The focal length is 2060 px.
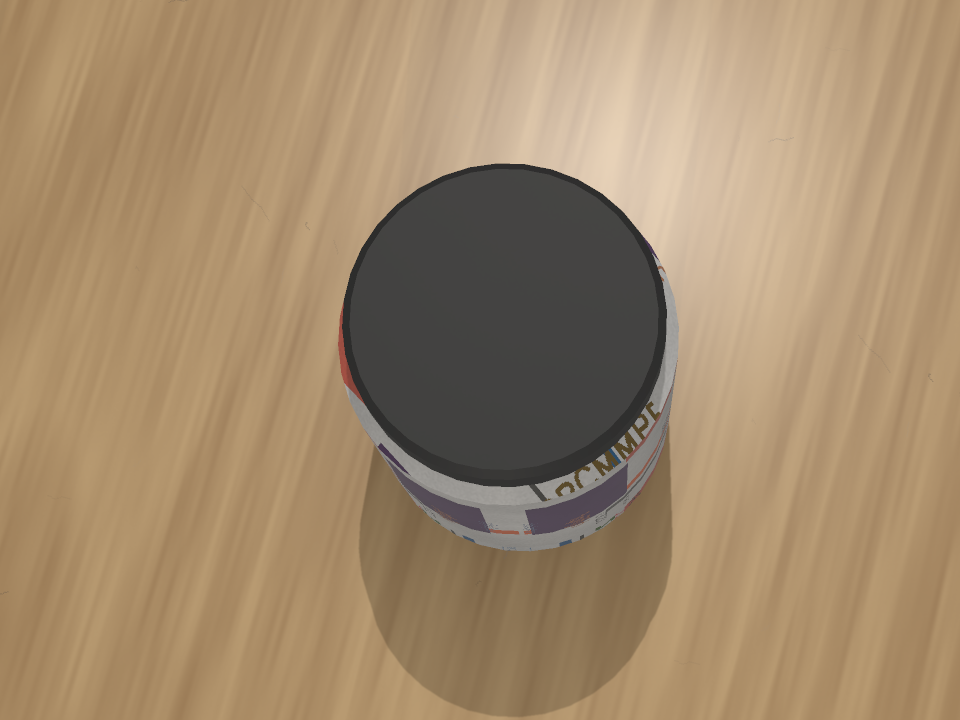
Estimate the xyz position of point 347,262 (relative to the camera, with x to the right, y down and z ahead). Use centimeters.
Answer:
(-3.9, -2.9, 60.6)

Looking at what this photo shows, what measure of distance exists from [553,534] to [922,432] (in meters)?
0.12

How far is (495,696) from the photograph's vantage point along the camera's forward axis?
57.6cm

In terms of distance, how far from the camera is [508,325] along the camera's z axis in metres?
0.48

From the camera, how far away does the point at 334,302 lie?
60.4 centimetres

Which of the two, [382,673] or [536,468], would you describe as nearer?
[536,468]

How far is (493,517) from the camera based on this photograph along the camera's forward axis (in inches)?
20.18

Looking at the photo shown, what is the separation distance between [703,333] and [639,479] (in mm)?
63

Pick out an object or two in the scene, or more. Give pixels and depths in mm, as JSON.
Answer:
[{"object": "jar", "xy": [512, 354], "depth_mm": 477}]

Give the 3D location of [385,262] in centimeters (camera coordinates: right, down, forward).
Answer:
(-2.2, -2.3, 48.4)

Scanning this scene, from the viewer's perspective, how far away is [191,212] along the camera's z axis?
612 millimetres

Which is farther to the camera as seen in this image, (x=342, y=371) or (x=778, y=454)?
(x=778, y=454)

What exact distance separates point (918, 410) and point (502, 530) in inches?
5.21

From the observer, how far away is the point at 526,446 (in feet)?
1.55

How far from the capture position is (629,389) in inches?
18.64

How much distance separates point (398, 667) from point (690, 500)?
95 mm

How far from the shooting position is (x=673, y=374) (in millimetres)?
494
